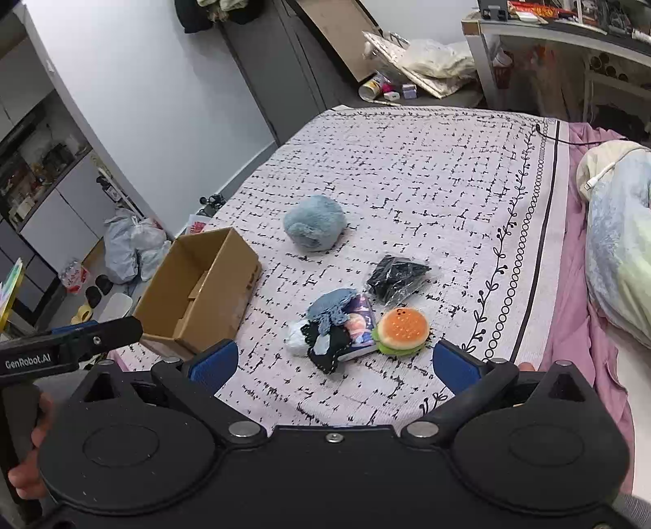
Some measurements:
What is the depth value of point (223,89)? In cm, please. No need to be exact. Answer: 146
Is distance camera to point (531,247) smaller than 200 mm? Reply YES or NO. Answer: NO
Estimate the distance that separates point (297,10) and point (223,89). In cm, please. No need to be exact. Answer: 92
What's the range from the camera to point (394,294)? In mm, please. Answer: 350
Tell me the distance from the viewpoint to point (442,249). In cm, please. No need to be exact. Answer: 38
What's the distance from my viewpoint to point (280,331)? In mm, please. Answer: 408
